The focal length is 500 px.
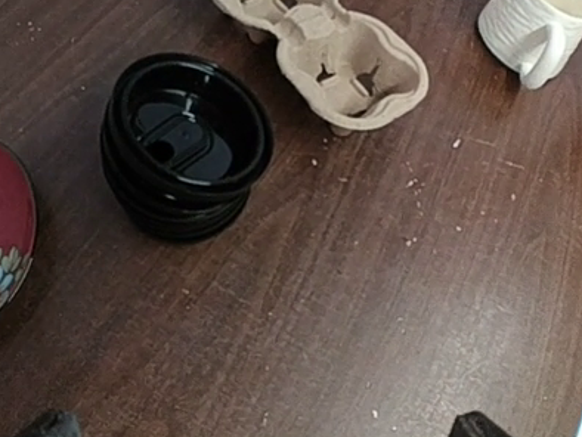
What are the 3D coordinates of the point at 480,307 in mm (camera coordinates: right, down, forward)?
(136, 65, 337)

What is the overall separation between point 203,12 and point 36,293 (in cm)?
27.6

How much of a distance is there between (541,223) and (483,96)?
0.127 metres

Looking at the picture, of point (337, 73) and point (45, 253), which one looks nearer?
point (45, 253)

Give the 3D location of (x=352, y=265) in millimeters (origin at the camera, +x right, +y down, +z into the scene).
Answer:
(42, 32, 336)

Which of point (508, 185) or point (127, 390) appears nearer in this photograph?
point (127, 390)

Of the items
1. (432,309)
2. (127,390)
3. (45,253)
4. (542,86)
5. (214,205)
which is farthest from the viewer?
(542,86)

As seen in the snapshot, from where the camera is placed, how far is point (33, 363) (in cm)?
27.5

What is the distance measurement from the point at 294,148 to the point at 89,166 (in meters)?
0.151

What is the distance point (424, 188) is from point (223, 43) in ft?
0.668

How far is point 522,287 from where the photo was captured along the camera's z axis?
1.146ft

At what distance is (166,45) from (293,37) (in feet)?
0.359

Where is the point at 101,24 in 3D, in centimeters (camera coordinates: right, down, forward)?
(-16.5, -16.9, 38.9)

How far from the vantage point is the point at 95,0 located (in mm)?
400

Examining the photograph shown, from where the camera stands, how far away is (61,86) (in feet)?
1.174

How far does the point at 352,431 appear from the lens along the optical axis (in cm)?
29.1

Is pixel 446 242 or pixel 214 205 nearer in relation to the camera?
pixel 214 205

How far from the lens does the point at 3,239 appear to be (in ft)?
0.964

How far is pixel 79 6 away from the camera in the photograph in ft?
1.294

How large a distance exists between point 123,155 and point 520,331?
0.965 ft

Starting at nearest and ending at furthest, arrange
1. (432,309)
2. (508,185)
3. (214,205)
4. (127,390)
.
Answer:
(214,205)
(127,390)
(432,309)
(508,185)

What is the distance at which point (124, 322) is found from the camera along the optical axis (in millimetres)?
296

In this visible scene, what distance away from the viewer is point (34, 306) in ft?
0.949
